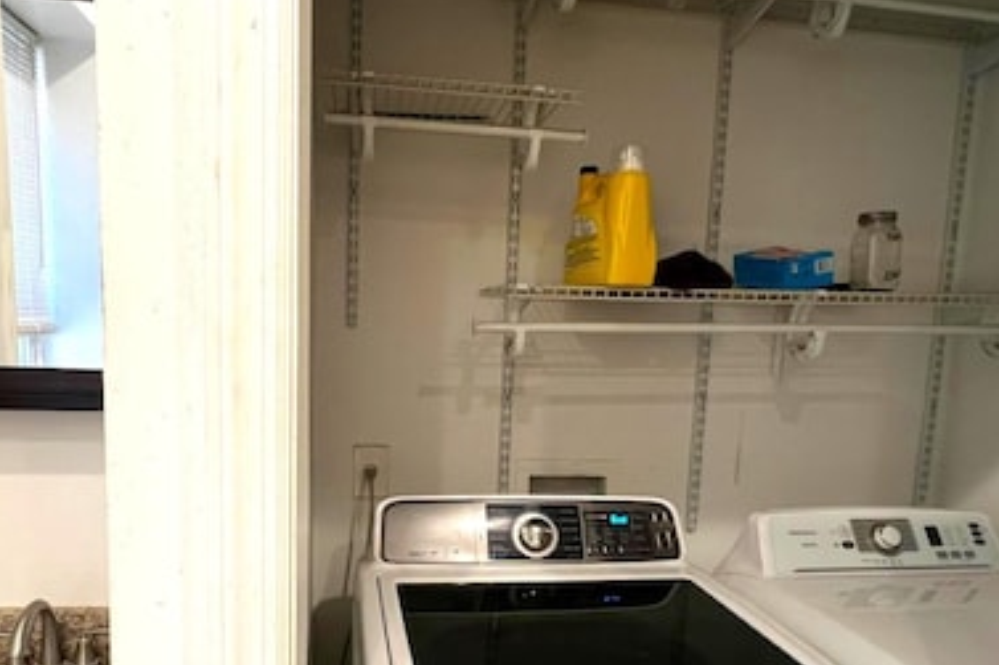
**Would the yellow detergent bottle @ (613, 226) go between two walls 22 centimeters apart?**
Yes

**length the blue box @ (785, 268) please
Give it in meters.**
0.177

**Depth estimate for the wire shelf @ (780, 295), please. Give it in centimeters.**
161.0

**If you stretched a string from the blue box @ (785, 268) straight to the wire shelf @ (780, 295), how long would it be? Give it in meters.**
0.052

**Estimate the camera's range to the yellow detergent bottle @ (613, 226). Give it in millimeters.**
1530

